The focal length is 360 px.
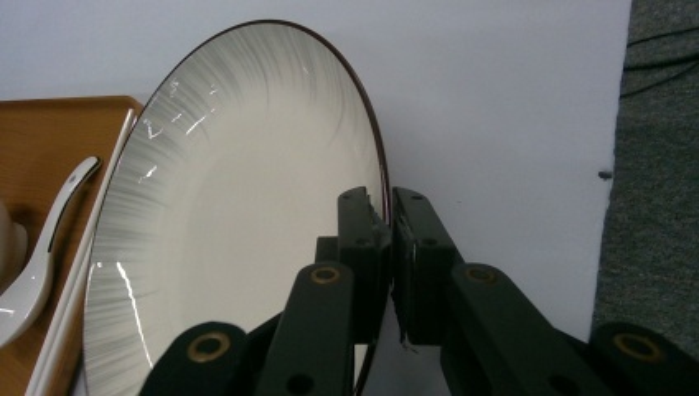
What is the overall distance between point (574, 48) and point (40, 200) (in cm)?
36.1

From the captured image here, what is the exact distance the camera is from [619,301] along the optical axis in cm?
65.3

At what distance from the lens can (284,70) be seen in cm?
15.8

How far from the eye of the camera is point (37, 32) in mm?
398

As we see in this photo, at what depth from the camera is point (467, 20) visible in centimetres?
14.7

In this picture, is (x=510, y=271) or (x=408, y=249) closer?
(x=408, y=249)

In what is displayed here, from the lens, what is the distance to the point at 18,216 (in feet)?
0.952

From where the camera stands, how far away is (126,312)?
176mm

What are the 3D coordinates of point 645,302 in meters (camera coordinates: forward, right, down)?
(0.632, 0.528, 0.188)

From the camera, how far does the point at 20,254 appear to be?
262 millimetres

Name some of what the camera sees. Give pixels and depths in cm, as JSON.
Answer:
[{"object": "plate", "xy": [231, 205], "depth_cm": 17.8}]

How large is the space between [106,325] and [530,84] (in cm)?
21.4

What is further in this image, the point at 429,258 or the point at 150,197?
the point at 150,197

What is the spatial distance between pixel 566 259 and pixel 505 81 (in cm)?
6.7

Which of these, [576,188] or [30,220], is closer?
[576,188]

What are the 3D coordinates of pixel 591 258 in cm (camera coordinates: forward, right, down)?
(10.6, 7.3, 1.8)

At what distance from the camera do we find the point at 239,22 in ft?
0.724

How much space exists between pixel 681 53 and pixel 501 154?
86.2cm
